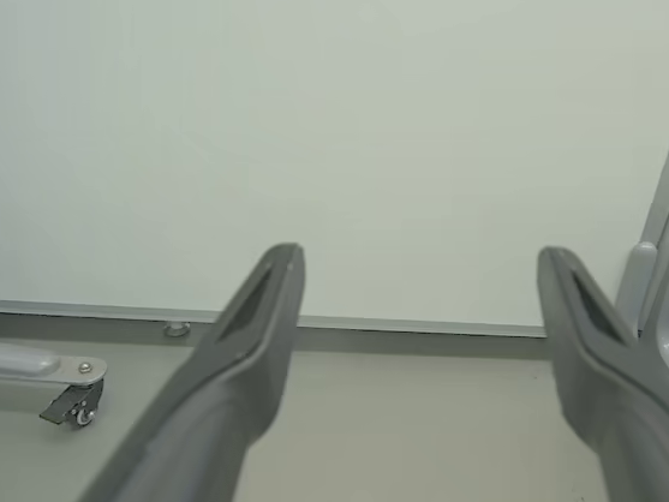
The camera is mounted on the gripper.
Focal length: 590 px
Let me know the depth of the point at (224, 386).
8.0 centimetres
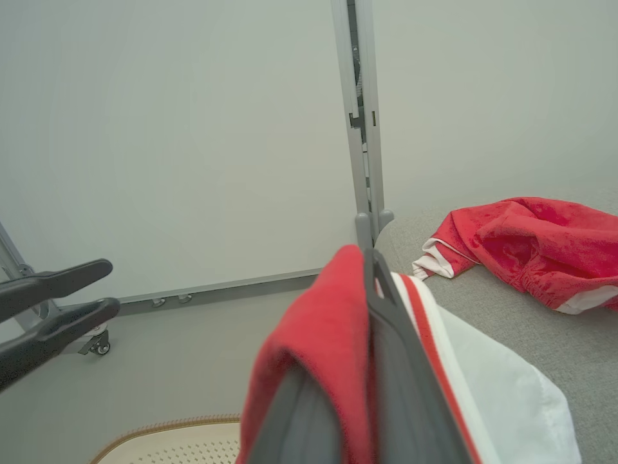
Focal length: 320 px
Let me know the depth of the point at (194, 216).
88.4 centimetres
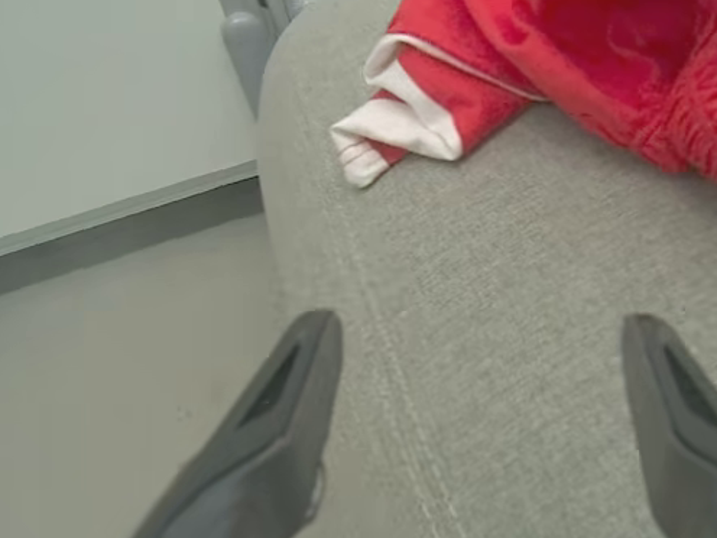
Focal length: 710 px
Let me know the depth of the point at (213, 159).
79.6 centimetres
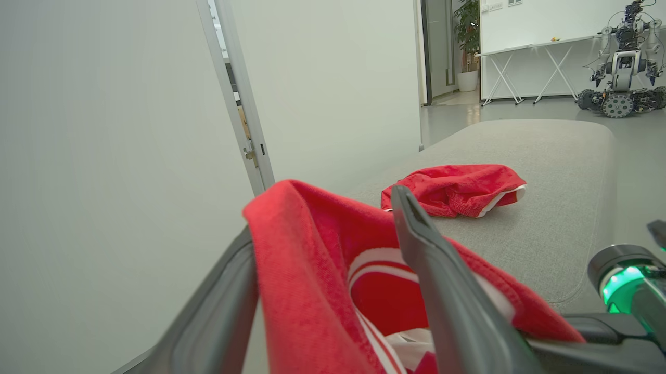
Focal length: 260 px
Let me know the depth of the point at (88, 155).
51.6 centimetres
